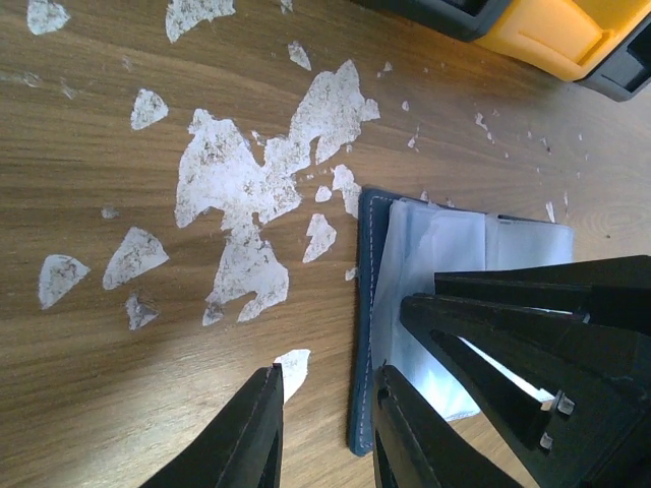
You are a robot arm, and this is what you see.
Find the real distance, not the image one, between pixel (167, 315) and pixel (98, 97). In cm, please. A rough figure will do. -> About 6 cm
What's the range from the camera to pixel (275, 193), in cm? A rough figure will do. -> About 13 cm
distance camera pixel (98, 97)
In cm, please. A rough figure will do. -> About 10 cm
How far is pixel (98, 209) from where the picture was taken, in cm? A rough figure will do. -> About 10 cm
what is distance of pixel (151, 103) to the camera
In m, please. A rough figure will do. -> About 0.10 m
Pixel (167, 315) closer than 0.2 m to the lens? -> Yes
